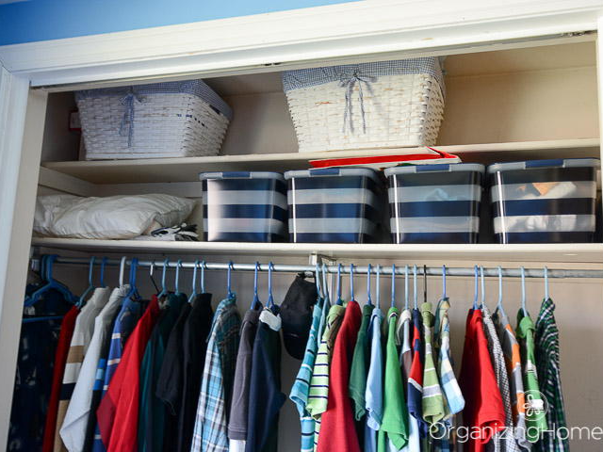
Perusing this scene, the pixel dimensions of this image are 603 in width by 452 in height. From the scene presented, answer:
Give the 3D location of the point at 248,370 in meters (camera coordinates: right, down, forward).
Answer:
(-0.16, 0.43, 1.47)

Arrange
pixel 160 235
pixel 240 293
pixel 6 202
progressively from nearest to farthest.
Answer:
1. pixel 6 202
2. pixel 160 235
3. pixel 240 293

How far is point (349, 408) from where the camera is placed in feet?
4.42

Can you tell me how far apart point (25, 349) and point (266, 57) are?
1.30 m

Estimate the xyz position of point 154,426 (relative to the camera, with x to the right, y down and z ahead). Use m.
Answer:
(-0.45, 0.61, 1.52)

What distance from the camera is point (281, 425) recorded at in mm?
1939

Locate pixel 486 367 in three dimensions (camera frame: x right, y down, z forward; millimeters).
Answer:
(475, 364, 1267)

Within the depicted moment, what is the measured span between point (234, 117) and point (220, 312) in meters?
0.92

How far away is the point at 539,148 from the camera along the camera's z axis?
1462mm

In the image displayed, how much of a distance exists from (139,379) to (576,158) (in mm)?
1462

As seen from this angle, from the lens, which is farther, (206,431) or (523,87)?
(523,87)

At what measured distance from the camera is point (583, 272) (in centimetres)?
147

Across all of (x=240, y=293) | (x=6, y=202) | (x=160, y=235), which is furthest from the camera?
(x=240, y=293)

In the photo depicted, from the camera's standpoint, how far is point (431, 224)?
57.3 inches

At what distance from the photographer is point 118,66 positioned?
4.29 feet

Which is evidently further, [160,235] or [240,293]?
[240,293]

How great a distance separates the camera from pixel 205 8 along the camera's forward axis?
1239mm

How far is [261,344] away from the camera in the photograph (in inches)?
57.5

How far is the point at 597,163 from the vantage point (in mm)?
1371

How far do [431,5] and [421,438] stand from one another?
109 cm

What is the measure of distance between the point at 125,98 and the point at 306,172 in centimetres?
76

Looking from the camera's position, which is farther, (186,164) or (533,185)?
(186,164)

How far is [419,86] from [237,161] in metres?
0.65
